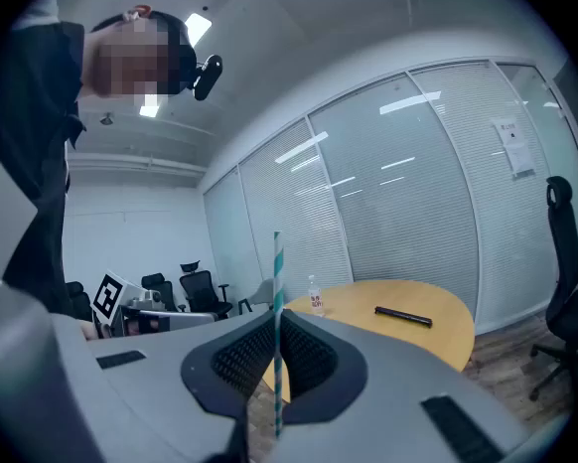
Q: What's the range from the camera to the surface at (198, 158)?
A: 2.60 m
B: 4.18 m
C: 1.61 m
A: A
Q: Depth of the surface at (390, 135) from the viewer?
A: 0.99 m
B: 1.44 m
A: A
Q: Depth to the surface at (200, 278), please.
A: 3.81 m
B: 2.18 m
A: B
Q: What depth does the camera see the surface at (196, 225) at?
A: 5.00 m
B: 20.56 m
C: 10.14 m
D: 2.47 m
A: D
